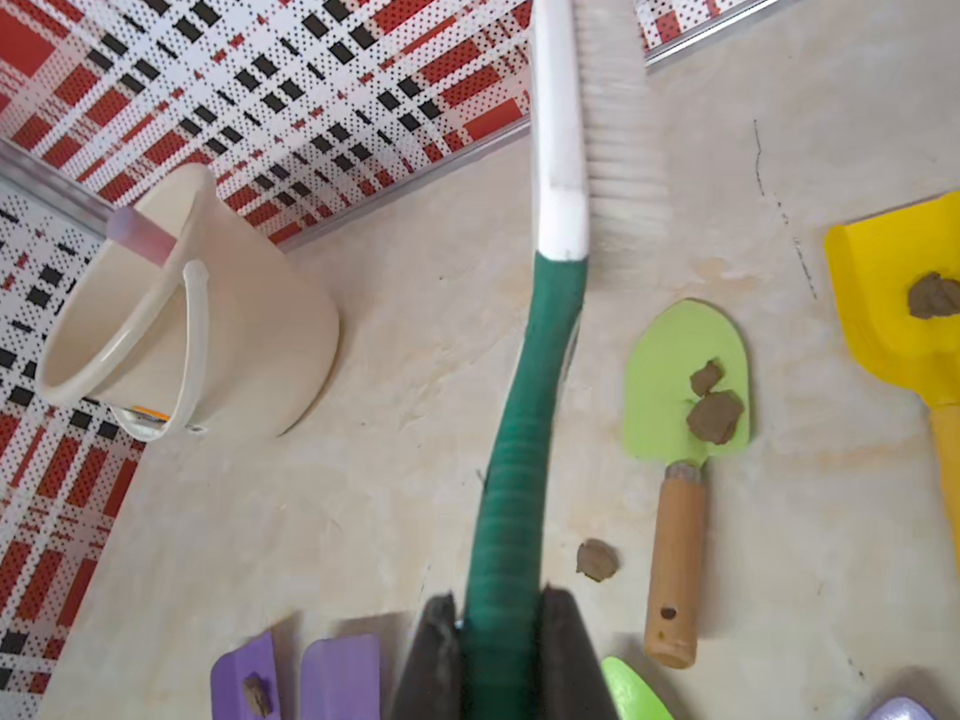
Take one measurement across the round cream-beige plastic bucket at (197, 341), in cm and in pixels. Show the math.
True size: about 24.8 cm
Edge pixels: (94, 257), (295, 421)
Size in pixels = sqrt((295 - 94)^2 + (421 - 257)^2) = 259 px
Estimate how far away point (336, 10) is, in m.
0.565
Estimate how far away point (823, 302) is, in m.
0.330
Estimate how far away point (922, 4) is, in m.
0.386
